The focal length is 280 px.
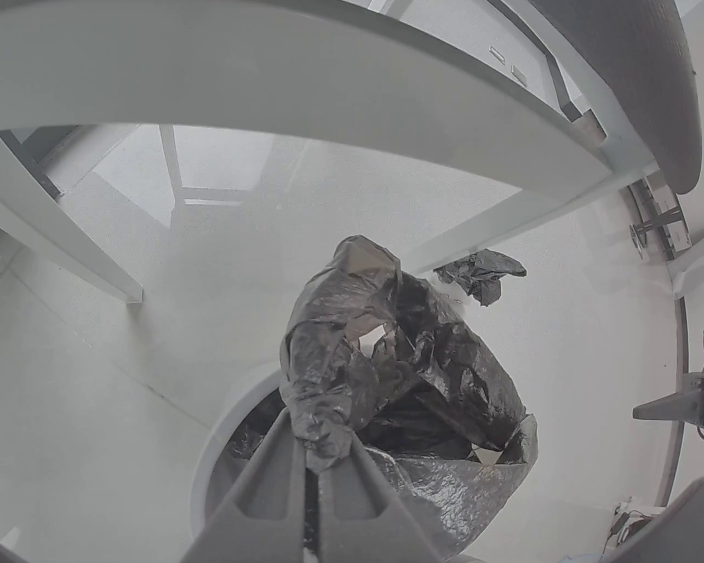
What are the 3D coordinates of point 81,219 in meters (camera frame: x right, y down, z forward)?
(-0.401, -0.087, 0.300)

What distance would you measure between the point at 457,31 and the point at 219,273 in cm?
150.7

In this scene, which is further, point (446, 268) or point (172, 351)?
point (446, 268)

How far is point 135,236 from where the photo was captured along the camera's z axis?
0.340 metres

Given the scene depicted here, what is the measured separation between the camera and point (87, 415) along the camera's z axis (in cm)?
26.5

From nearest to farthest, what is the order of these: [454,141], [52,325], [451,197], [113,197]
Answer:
1. [454,141]
2. [52,325]
3. [113,197]
4. [451,197]

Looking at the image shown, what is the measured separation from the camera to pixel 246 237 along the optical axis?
1.392ft

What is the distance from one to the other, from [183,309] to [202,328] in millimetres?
39

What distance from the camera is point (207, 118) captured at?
6.8 cm

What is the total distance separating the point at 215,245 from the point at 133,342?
0.186m

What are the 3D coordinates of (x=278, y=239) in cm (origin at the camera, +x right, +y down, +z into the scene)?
(-11.9, -6.9, 44.9)

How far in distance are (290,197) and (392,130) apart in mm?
415

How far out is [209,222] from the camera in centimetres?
39.9

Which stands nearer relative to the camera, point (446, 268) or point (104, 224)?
point (104, 224)

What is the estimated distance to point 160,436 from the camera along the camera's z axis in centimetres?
30.7

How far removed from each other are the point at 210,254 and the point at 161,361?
173mm

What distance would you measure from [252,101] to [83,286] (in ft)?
1.378

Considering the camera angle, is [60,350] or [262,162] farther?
[262,162]

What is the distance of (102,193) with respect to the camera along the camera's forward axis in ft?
1.052

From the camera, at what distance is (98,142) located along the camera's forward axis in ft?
1.059

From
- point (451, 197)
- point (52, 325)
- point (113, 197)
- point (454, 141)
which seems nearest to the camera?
point (454, 141)

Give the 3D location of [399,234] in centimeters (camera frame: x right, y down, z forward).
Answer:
(9.6, -9.3, 57.0)

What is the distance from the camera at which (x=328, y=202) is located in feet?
1.676
